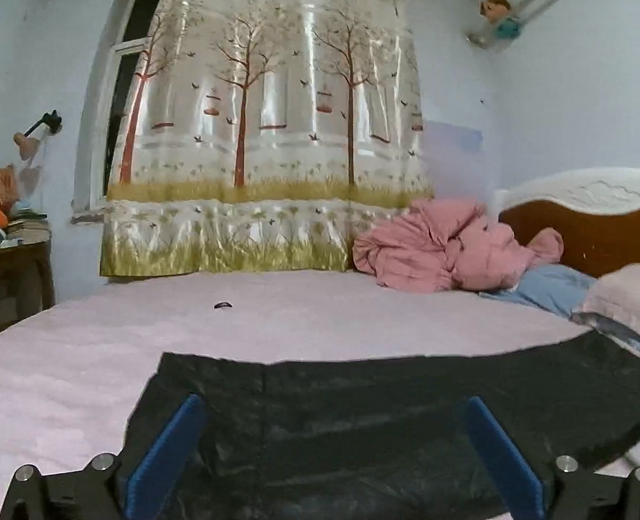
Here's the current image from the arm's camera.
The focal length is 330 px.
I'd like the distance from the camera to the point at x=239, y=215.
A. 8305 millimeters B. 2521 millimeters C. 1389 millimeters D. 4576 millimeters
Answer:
C.
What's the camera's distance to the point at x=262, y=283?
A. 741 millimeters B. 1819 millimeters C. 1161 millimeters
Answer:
C.
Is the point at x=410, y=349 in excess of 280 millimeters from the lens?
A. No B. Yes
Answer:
B.
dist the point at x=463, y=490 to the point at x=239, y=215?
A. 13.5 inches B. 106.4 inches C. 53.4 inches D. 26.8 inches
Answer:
C.
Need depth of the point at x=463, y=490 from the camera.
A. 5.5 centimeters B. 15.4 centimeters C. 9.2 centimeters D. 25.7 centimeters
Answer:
B.
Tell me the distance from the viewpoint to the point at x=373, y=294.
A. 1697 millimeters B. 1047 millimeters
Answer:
B.
